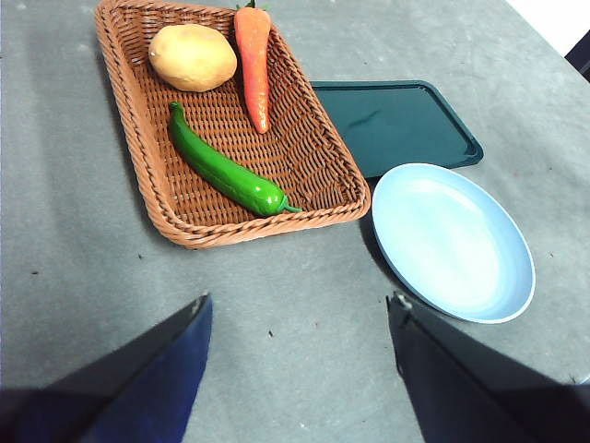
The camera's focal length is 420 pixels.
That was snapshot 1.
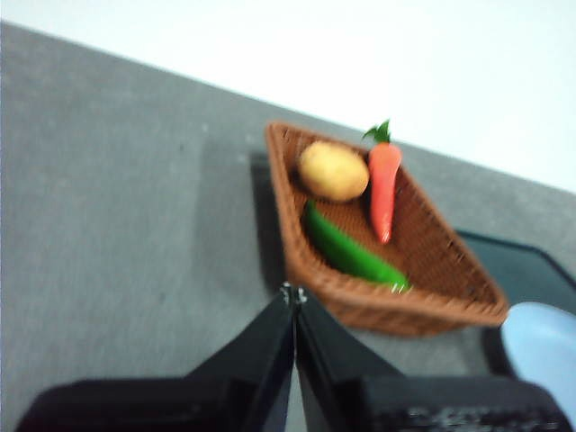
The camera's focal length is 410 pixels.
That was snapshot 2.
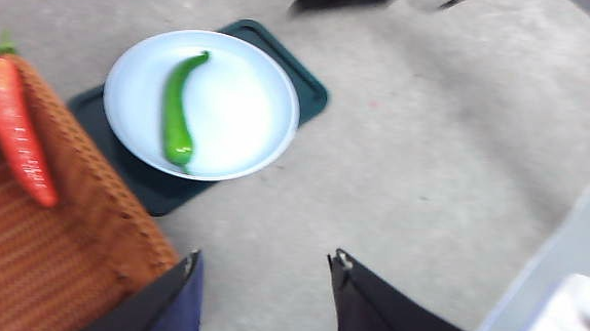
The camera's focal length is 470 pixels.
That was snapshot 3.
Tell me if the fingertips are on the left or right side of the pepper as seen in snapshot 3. Right
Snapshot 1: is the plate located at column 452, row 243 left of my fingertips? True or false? False
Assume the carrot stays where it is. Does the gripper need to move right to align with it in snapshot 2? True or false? True
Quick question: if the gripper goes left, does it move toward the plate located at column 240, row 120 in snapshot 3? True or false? True
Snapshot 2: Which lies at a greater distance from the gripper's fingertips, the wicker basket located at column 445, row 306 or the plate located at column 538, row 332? The plate
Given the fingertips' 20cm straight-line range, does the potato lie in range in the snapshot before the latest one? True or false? False
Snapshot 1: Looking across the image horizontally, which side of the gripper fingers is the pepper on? Left
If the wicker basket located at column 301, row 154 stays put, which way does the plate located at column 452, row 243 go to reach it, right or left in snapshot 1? Left
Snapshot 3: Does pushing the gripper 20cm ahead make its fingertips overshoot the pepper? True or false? False
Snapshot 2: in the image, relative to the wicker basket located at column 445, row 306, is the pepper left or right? Left
